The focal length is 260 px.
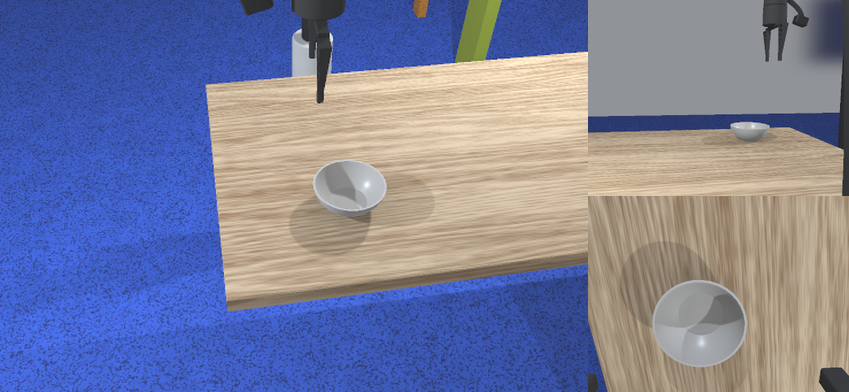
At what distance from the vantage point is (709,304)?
34.9 cm

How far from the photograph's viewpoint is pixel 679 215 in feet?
1.047

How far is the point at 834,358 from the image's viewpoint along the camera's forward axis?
38.2cm

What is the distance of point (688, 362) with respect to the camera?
0.334 m

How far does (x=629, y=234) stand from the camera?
12.75 inches

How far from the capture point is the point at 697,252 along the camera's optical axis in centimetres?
33.3

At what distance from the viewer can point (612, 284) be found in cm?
34.3

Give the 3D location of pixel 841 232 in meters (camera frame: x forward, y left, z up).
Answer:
(0.330, -0.152, 0.076)

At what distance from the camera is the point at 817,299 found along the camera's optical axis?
1.165 feet

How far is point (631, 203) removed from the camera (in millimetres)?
314
